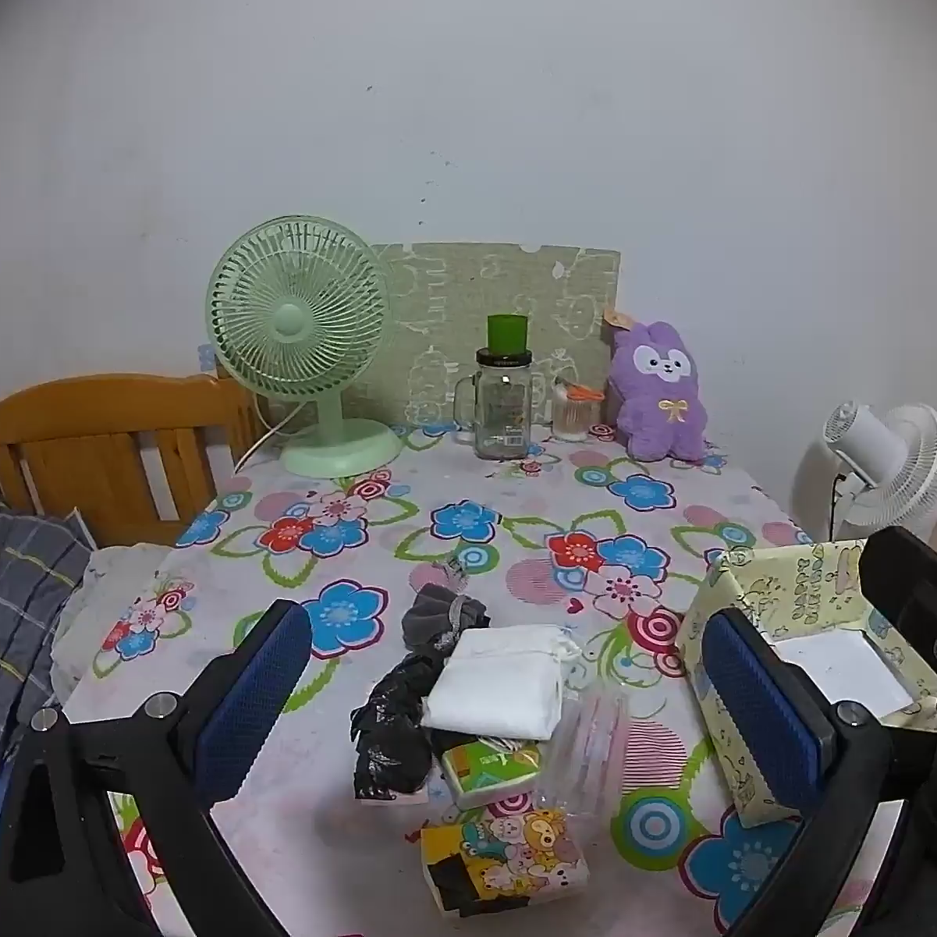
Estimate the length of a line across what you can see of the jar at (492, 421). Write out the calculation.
True span ≈ 14.0 cm
Endpoints: (492, 353), (492, 459)
Apparent span = 459 - 353 = 106 px
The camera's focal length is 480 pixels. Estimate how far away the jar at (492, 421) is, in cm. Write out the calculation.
Depth = focal length · true span / apparent span = 480 · 14.0 / 106 = 63.4 cm
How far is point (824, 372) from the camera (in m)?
0.78
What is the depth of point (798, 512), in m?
0.91
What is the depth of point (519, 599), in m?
0.39
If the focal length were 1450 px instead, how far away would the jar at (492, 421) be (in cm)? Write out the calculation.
Depth = focal length · true span / apparent span = 1450 · 14.0 / 106 = 191.5 cm
